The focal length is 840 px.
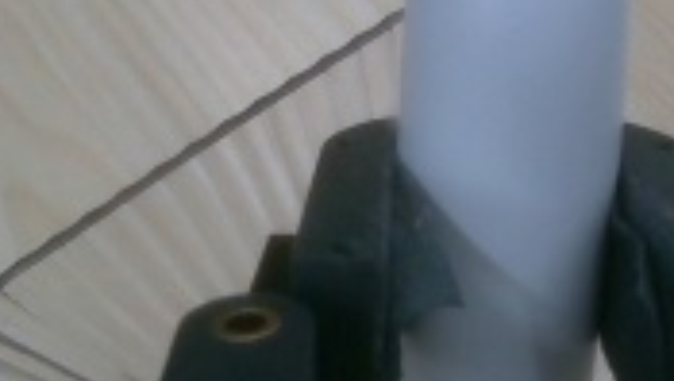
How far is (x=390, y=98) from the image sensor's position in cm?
25.6

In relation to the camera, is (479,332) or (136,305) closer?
(479,332)

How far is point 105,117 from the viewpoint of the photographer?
263 mm

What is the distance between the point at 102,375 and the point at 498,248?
16.8cm

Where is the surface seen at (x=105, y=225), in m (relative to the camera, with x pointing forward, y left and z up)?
(0.248, 0.065, -0.009)

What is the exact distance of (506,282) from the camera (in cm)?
8.8

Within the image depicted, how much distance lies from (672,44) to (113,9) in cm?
18.1

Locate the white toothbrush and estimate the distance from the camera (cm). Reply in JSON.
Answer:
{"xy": [510, 98], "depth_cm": 8.2}

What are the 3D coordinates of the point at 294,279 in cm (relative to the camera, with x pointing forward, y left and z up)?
(7.5, 0.3, -0.8)

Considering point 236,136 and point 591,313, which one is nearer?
point 591,313

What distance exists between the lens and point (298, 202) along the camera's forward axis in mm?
245

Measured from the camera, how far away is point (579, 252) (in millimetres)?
88

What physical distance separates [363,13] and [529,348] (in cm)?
19.5

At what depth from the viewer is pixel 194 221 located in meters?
0.245

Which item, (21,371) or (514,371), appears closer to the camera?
(514,371)

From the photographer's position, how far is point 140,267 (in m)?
0.242

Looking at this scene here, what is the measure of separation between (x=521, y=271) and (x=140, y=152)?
0.613 ft

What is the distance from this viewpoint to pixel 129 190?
0.252 meters
